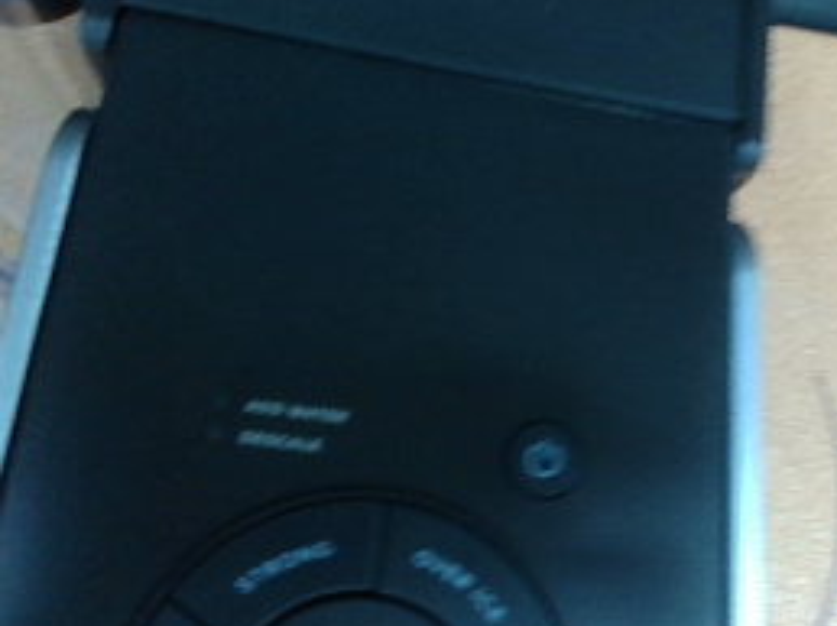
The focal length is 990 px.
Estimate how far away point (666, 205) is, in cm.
17.4
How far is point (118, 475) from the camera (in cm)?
14.5
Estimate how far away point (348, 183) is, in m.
0.164
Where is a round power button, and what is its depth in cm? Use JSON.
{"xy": [543, 452], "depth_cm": 15.7}
